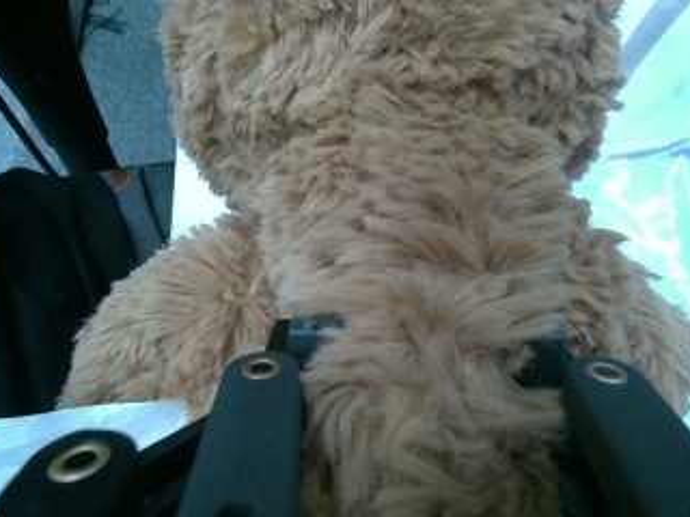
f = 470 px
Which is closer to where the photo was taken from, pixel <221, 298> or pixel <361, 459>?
pixel <361, 459>
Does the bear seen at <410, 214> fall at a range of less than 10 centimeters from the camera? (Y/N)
Y
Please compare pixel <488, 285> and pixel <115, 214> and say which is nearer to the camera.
pixel <488, 285>
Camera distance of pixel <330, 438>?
7.3 centimeters
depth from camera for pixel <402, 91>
8.9 centimeters
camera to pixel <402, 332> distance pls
8.0 centimeters
